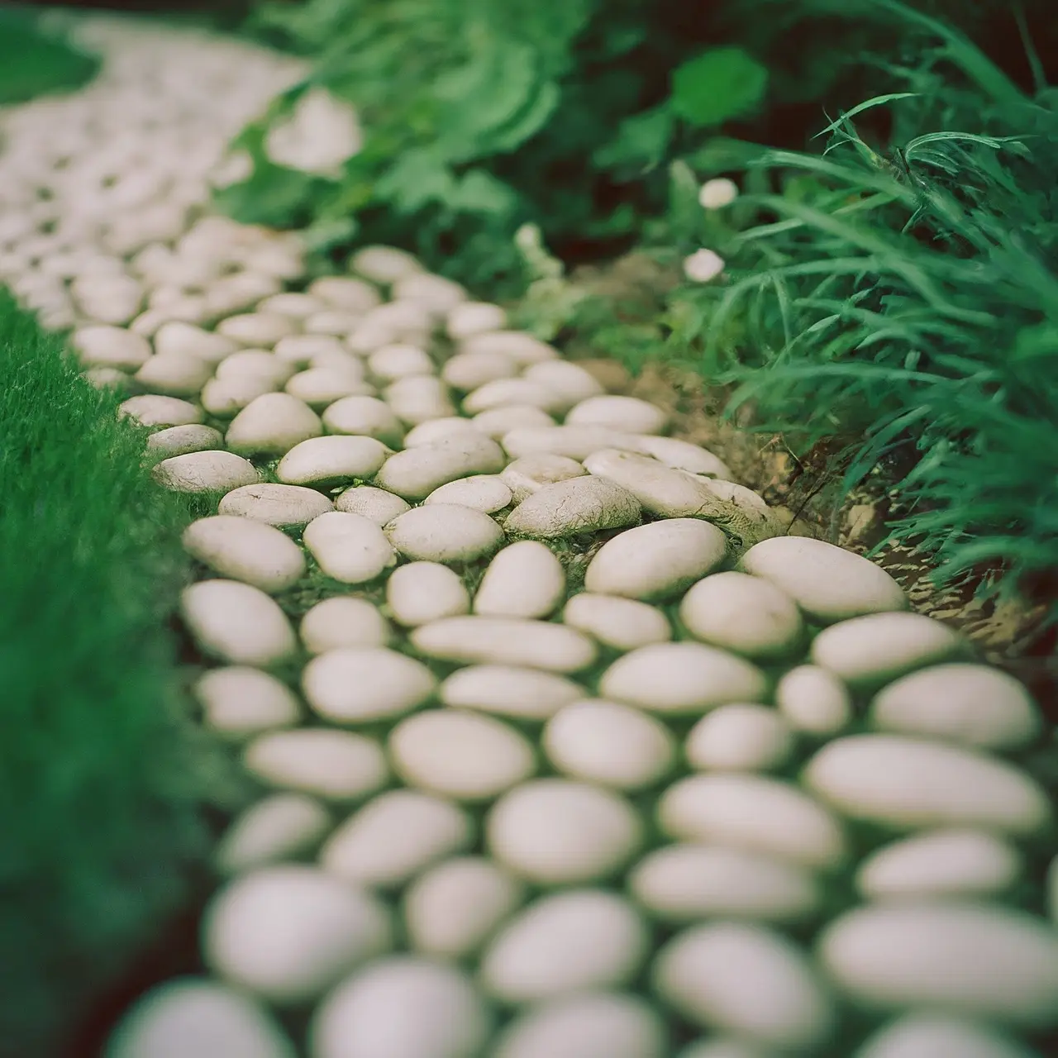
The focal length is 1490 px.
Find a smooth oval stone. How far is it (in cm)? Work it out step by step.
Location: (925, 785)
Edge pixels: (807, 766), (1050, 807)
Size in the image = √((1050 − 807)² + (807 − 766)²) = 246 px
Actual size ≈ 10.0 cm
Depth = focal length × actual size ÷ size in the image = 1490 × 10.0 ÷ 246 = 60.6 cm
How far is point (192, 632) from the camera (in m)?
0.689
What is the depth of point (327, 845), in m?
0.595
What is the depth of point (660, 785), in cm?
62.9
